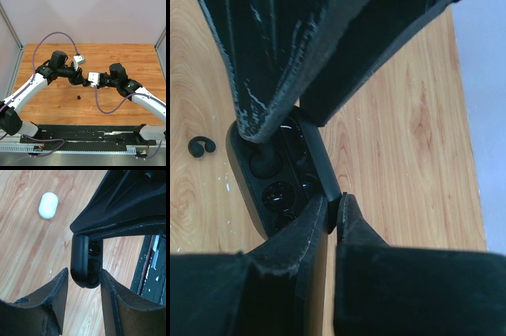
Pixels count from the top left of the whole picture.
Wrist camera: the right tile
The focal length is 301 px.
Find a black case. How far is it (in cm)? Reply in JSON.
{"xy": [279, 192], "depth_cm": 14.0}
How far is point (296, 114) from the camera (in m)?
0.14
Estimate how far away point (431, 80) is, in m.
0.58
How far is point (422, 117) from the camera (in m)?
0.55
